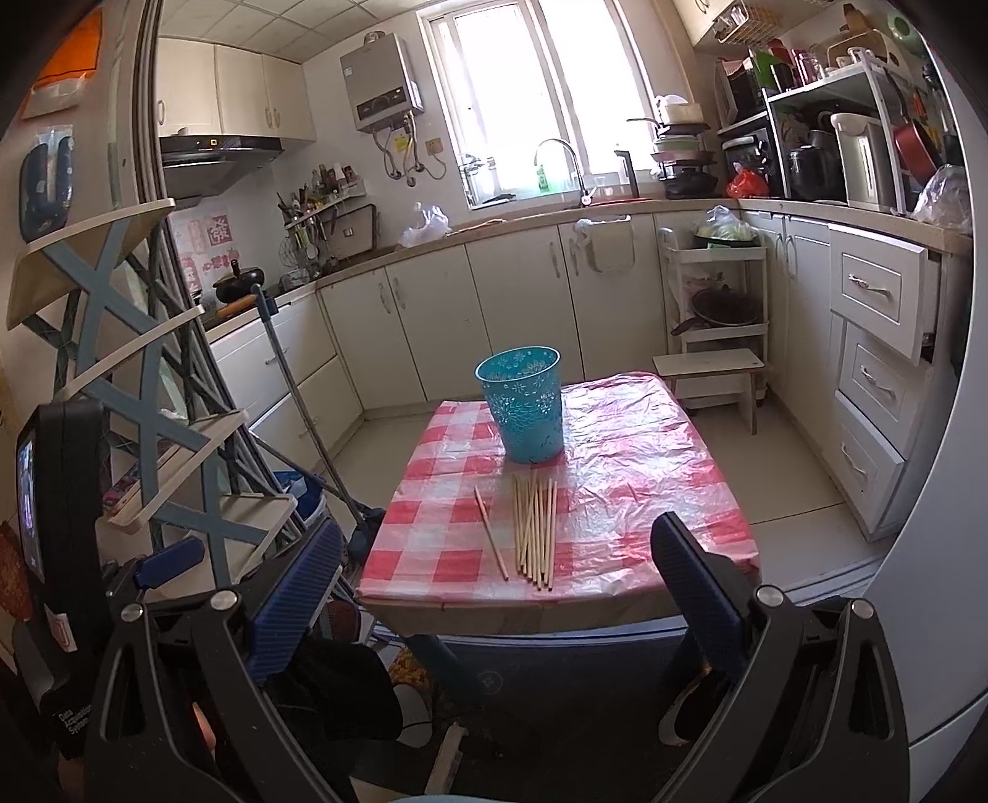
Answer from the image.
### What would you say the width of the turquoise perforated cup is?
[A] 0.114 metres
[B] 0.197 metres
[A]

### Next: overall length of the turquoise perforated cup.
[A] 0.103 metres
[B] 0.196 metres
[B]

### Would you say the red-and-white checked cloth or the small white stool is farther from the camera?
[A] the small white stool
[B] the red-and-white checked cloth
[A]

